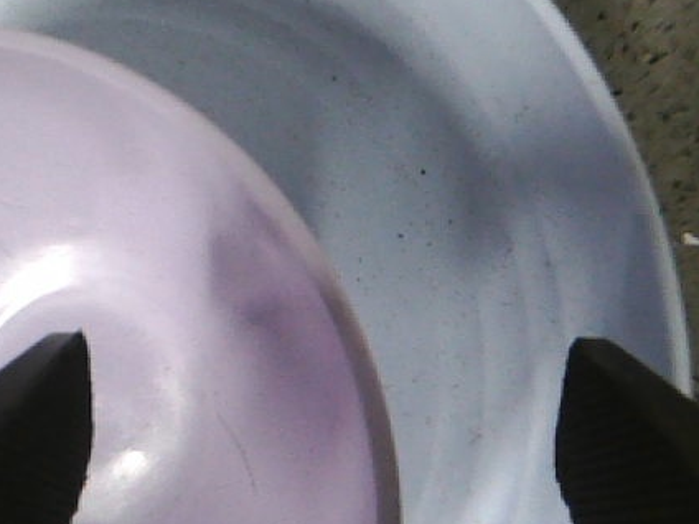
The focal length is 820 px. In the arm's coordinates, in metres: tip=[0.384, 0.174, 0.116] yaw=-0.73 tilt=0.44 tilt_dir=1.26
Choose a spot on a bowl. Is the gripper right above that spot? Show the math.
Bowl: at (12, 191)
Going straight down, the gripper lands at: (335, 390)
Error right in the picture ≈ -0.068 m
Error up in the picture ≈ 0.029 m
Picture right, in the arm's axes = (cos(yaw), sin(yaw)) = (cos(-0.73), sin(-0.73)) = (0.745, -0.667)
Picture up, in the arm's axes = (-sin(yaw), cos(yaw)) = (0.667, 0.745)
Move = error right × picture right + error up × picture up = -0.068 × (0.745, -0.667) + 0.029 × (0.667, 0.745) = (-0.031, 0.067) m
New position = tip + move = (0.384, 0.174) + (-0.031, 0.067) = (0.353, 0.241) m
Distance to move = √((-0.031)² + 0.067²) = 0.074 m
Lined up (within 0.02 m)? 0.074 ≥ 0.02, so no
